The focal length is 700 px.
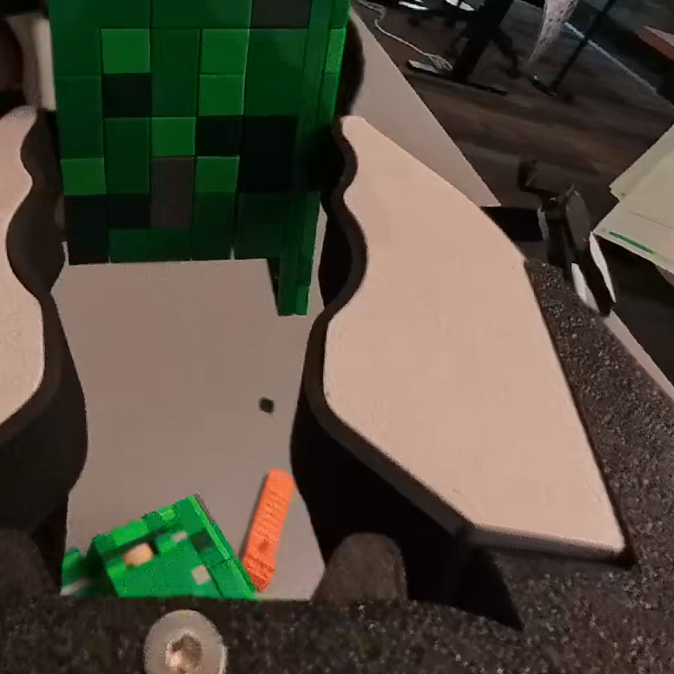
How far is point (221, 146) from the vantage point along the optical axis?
116 mm

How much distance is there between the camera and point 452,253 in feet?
0.321

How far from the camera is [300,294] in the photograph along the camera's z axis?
0.144 m

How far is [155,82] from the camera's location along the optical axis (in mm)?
104

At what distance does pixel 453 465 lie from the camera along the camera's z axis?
7.5 centimetres

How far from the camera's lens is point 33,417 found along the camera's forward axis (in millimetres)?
69

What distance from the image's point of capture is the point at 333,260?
0.340 feet

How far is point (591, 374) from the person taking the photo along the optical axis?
0.086m
